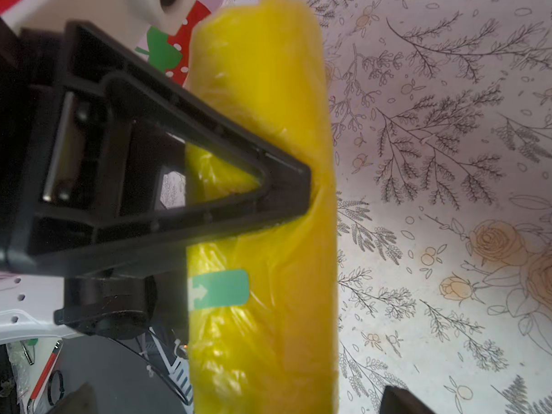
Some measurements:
Find the distance between the yellow roll @ column 263, row 345 and the camera. Reply in plain English.
Its depth is about 9.6 cm.
Calculate the gripper-frame translation, excluding approach, that aligns the gripper with the yellow roll @ column 263, row 345. Reply in plain English.
0.8 cm to the right and 1.7 cm up should do it.
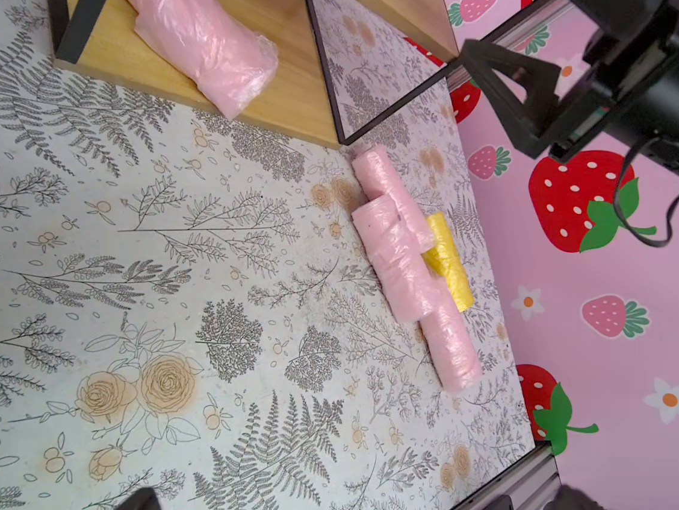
Find the distance between the pink trash-bag roll @ column 184, row 24 and the camera. Reply in plain English.
Its depth is about 31.1 cm.
Calculate the gripper-frame translation, excluding approach, that aligns the gripper with the pink trash-bag roll @ column 184, row 24. Reply in plain English.
13.9 cm to the left and 10.7 cm up should do it.
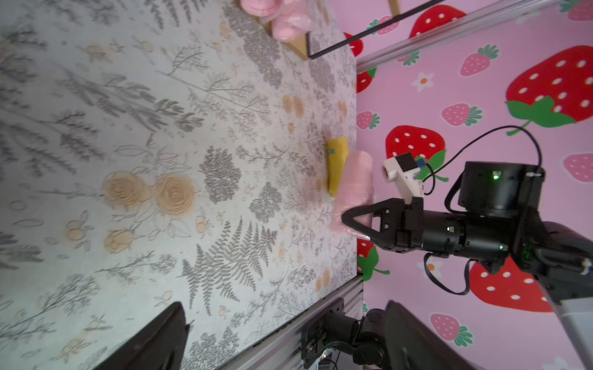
Find the distance between the pink trash-bag roll @ column 355, row 190 and the camera. Reply in plain English.
Its depth is about 34.0 cm.
